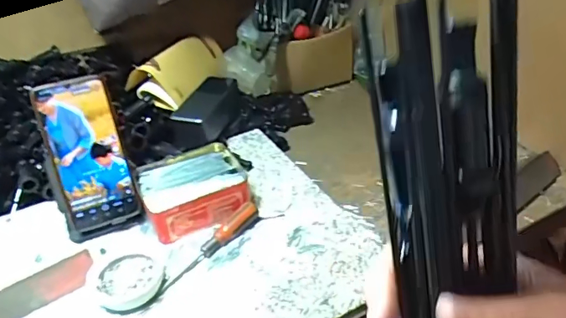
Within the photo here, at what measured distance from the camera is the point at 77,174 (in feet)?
1.78

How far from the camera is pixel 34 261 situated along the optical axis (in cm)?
55.8

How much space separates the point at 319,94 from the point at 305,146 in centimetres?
20.0

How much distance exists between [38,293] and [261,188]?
27.8cm

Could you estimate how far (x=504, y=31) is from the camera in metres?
0.18

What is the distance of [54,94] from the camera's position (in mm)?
520

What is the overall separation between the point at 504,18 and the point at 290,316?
1.157 ft

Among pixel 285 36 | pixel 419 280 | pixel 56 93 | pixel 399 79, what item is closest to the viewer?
pixel 399 79

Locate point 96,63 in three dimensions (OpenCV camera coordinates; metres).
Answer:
(-0.309, -0.159, 0.786)

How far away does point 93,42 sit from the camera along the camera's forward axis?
0.84 m

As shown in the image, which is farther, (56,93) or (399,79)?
(56,93)

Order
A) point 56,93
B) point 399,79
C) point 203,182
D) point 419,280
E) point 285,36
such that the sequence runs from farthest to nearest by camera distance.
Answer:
point 285,36
point 203,182
point 56,93
point 419,280
point 399,79

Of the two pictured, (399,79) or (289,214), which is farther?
(289,214)

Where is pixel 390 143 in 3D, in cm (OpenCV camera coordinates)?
(4.2, -0.6, 18.3)

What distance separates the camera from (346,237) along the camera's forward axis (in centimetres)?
53.3

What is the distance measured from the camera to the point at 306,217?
0.56 meters

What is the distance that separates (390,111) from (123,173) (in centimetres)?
44.5

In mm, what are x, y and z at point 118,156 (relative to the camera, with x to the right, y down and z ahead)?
(-193, -3, 556)

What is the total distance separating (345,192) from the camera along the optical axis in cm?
63.5

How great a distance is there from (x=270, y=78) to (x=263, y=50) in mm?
48

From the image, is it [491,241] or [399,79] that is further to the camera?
[491,241]

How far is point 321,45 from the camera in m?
0.79

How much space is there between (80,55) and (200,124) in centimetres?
30.0
